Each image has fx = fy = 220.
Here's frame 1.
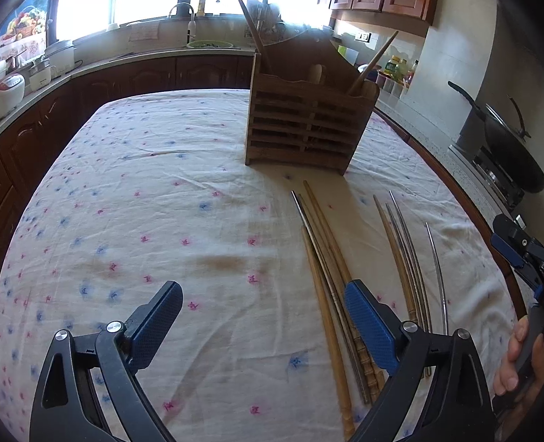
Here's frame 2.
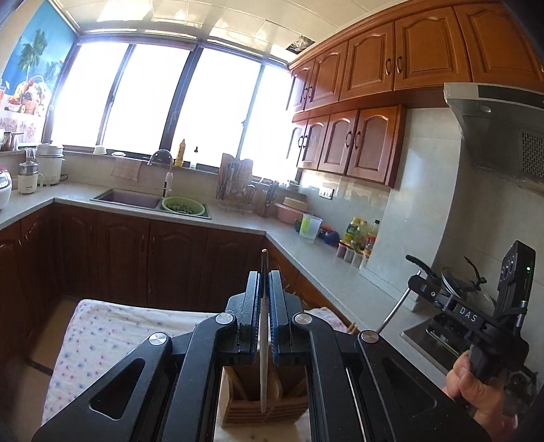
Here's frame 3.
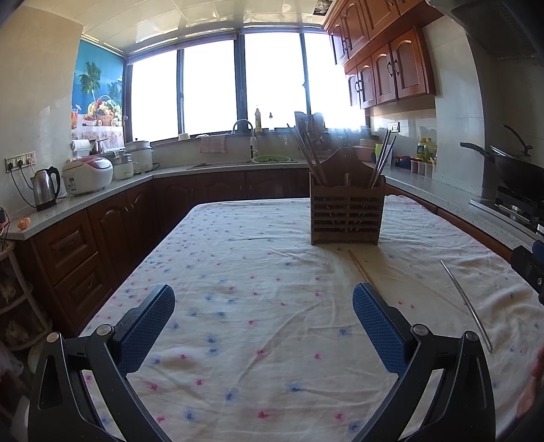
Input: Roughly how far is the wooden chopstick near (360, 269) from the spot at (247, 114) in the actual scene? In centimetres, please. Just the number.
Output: 204.8
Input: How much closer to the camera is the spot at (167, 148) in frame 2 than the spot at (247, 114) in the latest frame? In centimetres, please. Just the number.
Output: 32.8
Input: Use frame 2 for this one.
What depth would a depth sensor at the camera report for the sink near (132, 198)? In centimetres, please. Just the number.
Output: 136.0
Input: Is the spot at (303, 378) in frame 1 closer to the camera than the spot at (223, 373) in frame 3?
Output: yes
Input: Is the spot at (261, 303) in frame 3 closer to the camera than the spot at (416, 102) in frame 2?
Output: yes
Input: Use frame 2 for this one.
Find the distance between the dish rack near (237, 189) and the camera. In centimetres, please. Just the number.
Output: 161.1
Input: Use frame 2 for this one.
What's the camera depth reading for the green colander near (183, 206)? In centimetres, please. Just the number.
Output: 138.5
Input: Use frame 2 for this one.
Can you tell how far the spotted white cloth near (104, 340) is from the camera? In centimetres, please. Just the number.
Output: 31.4
